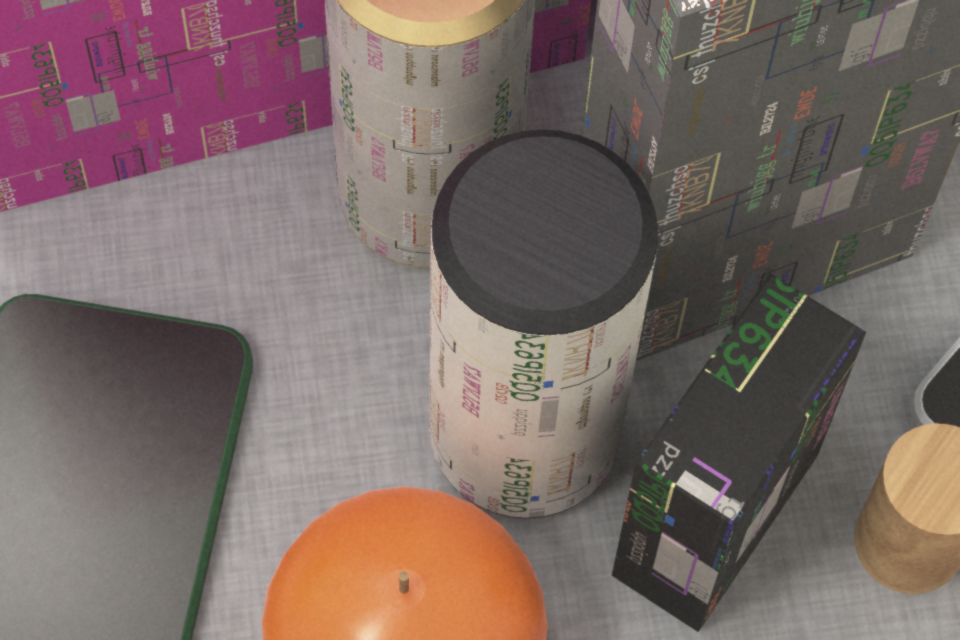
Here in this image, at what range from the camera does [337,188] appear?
739 millimetres

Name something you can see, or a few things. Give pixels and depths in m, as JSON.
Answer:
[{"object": "cylinder", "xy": [914, 513], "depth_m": 0.661}]

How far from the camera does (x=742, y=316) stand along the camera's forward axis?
0.640 meters

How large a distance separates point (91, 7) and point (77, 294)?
104mm

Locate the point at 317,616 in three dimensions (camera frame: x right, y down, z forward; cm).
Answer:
(-4.0, 7.3, 63.3)

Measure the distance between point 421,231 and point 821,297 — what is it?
0.388 ft

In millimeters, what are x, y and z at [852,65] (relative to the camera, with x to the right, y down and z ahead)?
(88, -60, 610)

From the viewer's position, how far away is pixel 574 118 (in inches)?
29.98

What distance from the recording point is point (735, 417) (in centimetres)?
62.9

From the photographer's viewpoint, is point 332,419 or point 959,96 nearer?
point 959,96

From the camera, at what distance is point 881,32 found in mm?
600

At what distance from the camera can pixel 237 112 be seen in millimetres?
734

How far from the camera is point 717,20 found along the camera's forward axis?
22.06 inches

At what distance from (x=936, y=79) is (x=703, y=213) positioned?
0.219ft

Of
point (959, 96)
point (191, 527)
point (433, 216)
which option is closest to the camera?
point (433, 216)

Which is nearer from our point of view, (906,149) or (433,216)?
(433,216)

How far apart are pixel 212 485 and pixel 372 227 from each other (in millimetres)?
85

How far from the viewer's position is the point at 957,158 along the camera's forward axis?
0.759 m
